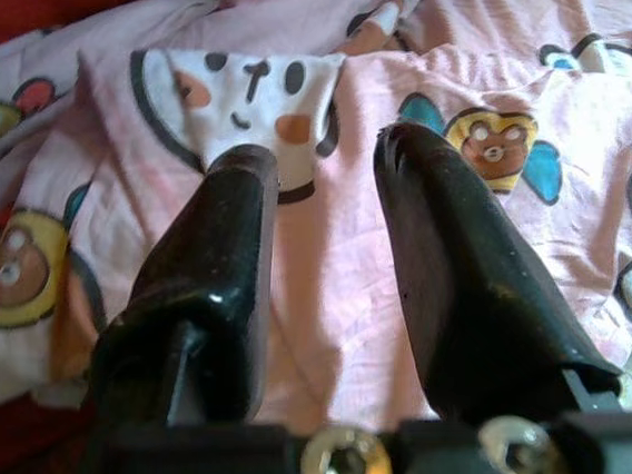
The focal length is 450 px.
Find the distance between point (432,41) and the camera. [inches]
It's 16.6 inches away.
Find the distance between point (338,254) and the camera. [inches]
It's 10.9 inches away.
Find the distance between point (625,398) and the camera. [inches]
It's 11.8 inches away.
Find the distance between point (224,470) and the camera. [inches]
It's 2.0 inches away.
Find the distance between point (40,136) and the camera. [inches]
It's 12.7 inches away.
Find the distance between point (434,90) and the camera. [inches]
It's 12.6 inches away.
